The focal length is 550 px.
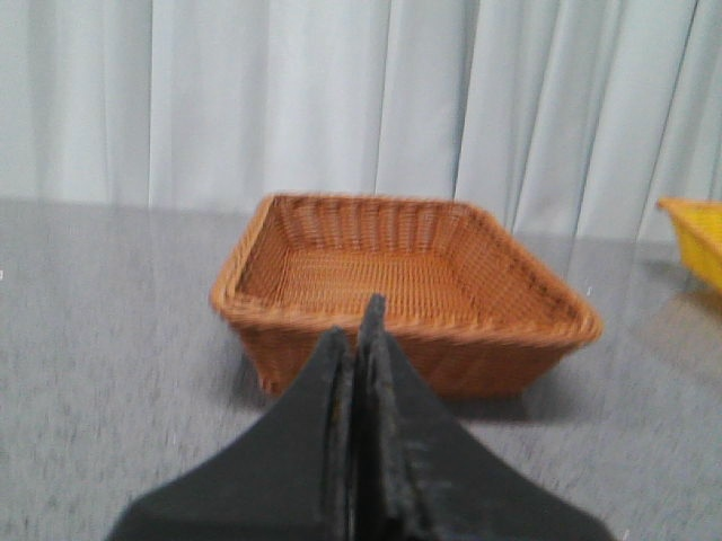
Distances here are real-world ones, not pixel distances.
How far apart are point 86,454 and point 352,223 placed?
0.385 meters

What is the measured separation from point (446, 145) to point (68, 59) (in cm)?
51.1

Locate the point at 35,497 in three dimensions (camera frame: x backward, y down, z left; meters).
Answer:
(-0.255, 0.116, 0.150)

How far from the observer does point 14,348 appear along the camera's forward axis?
384 mm

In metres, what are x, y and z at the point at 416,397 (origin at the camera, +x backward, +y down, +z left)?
(-0.089, 0.024, -0.009)

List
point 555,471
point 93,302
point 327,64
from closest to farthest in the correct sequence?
point 555,471
point 93,302
point 327,64

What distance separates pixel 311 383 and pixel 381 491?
1.07 inches

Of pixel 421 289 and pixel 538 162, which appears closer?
pixel 421 289

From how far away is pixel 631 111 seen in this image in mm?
775

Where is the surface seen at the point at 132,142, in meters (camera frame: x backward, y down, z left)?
(-0.755, -0.140, 0.311)

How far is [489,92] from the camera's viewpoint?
29.62 inches

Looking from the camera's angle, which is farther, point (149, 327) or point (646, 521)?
point (149, 327)

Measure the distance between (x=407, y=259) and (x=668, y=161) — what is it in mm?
461

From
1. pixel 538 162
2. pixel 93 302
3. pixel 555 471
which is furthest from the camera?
pixel 538 162

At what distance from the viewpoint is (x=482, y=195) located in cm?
79.8

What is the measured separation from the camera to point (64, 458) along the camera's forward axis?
0.928 ft

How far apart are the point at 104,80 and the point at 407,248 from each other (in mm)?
458

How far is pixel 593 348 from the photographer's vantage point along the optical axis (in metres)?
0.458

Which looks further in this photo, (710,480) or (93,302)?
(93,302)

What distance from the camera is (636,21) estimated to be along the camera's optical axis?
74.5 centimetres

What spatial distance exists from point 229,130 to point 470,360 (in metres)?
0.542

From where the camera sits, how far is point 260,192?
0.787 metres

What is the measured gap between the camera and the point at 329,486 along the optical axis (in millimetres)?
68
